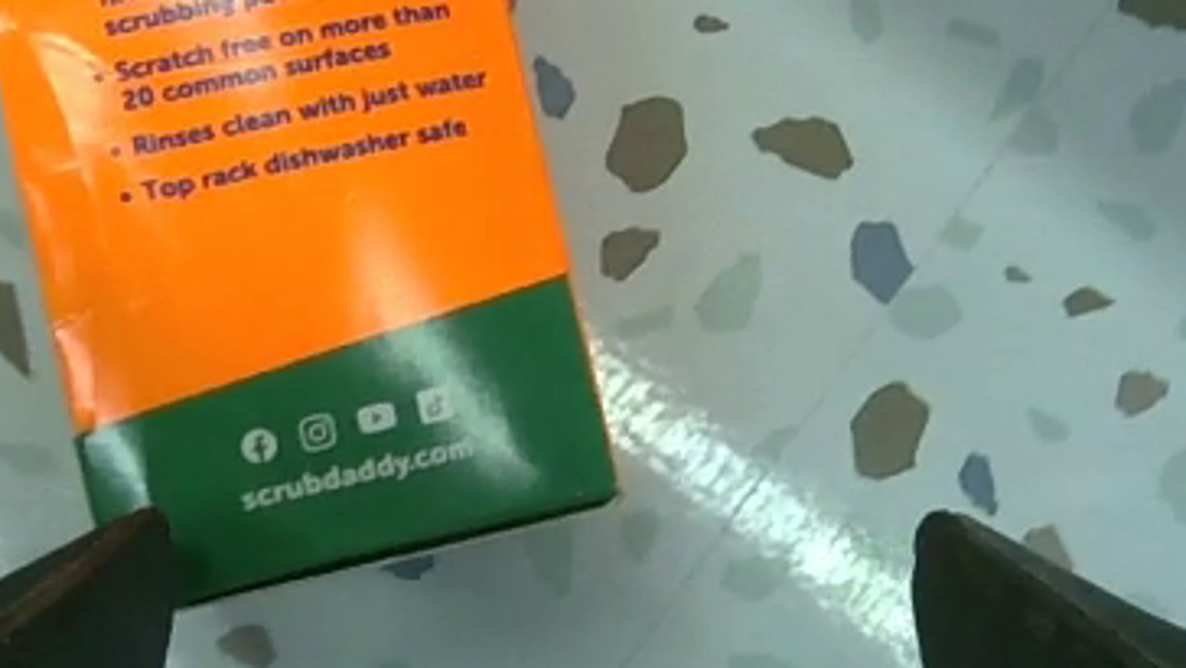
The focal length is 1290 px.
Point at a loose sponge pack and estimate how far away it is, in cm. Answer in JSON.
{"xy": [298, 112], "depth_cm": 16.0}
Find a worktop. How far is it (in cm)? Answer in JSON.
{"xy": [949, 242], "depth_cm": 24.6}
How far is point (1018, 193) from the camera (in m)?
0.248
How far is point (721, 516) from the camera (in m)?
0.238
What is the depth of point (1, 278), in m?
0.226
